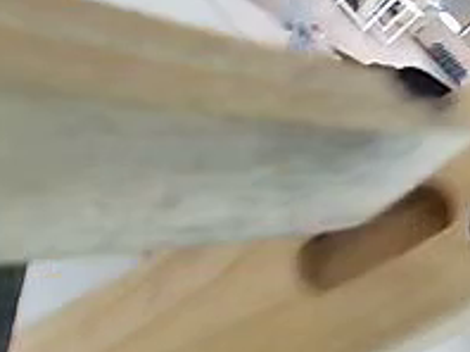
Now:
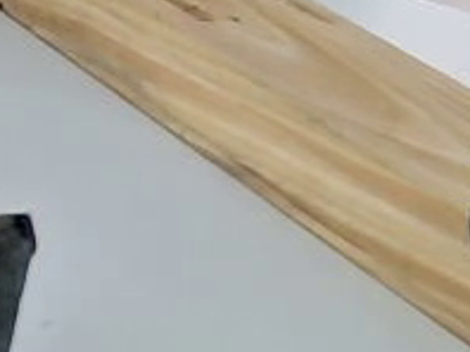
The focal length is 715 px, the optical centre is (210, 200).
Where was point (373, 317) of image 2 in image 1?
out of view
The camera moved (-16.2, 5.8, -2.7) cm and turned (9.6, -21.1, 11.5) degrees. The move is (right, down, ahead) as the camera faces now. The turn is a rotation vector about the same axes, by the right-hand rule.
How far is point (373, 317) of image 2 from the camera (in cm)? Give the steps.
In image 1: out of view, so can't triangulate
Depth ≈ 18.0 cm
